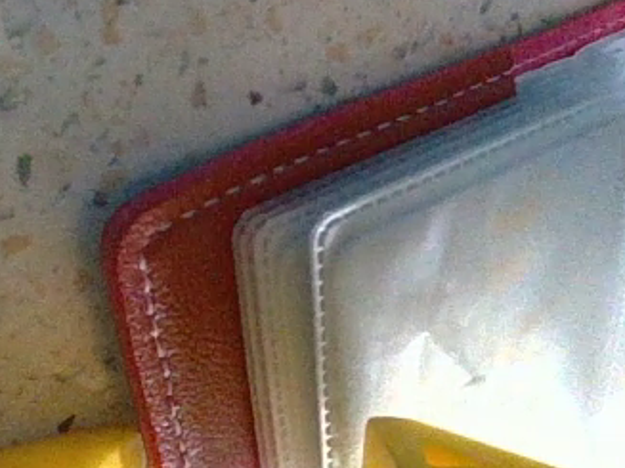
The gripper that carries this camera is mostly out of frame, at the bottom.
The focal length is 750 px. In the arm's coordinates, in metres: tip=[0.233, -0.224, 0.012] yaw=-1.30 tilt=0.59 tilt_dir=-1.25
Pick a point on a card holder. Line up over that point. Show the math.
Card holder: pixel (176, 354)
Spot straight below the gripper: (241, 451)
Offset right in the picture: about -0.008 m
Offset up in the picture: about 0.018 m
Picture right, in the arm's axes = (cos(yaw), sin(yaw)) = (cos(-1.30), sin(-1.30)) = (0.267, -0.964)
Picture up, in the arm's axes = (-sin(yaw), cos(yaw)) = (0.964, 0.267)
Move = offset right * picture right + offset up * picture up = -0.008 * (0.267, -0.964) + 0.018 * (0.964, 0.267) = (0.015, 0.013) m
Target = tip + move = (0.233, -0.224) + (0.015, 0.013) = (0.248, -0.211) m
Length of the move = sqrt(0.015^2 + 0.013^2) = 0.01985 m
Lined up before moving (within 0.02 m)? 0.01985 < 0.02, so yes
